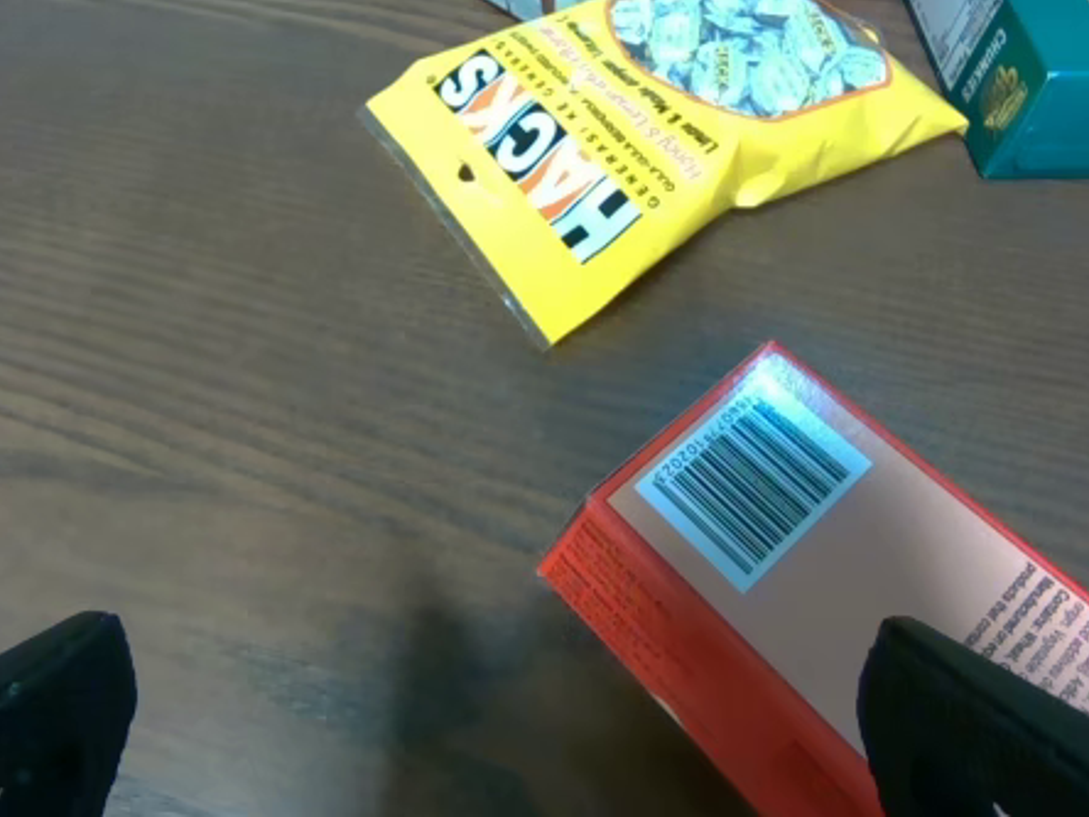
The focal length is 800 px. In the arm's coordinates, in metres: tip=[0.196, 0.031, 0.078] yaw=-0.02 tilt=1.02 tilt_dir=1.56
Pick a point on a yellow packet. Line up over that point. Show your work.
Yellow packet: at (687, 96)
Where the gripper would land: (489, 755)
Offset right in the image ≈ 0.059 m
Offset up in the image ≈ 0.179 m
Image right, in the arm's axes = (cos(yaw), sin(yaw)) = (cos(-0.02), sin(-0.02)) = (1.000, -0.020)
Image up, in the arm's axes = (-sin(yaw), cos(yaw)) = (0.020, 1.000)
Move = offset right × image right + offset up × image up = 0.059 × (1.000, -0.020) + 0.179 × (0.020, 1.000) = (0.063, 0.178) m
New position = tip + move = (0.196, 0.031) + (0.063, 0.178) = (0.259, 0.209) m
Distance to move = √(0.063² + 0.178²) = 0.189 m
Lined up before moving (within 0.02 m)? 0.189 ≥ 0.02, so no
